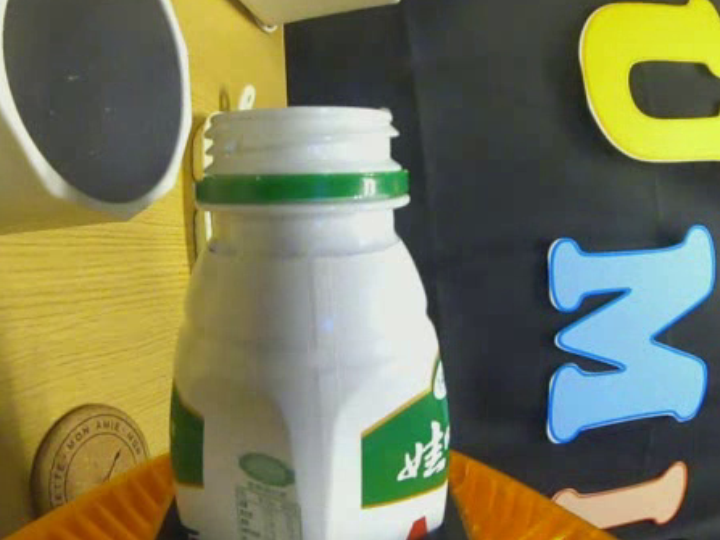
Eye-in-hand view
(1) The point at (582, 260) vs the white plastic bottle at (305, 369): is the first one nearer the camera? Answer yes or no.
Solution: No.
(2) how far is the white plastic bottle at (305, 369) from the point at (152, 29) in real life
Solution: ~11.1 cm.
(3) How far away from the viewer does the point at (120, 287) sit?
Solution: ~27.0 cm.
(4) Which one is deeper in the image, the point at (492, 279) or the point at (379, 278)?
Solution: The point at (492, 279).
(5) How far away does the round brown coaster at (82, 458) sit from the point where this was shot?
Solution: ~20.5 cm.
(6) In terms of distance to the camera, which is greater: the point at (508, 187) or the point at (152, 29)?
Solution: The point at (508, 187).
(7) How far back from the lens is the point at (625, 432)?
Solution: ~77.2 cm.
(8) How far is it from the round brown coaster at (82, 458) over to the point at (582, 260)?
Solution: ~71.5 cm.
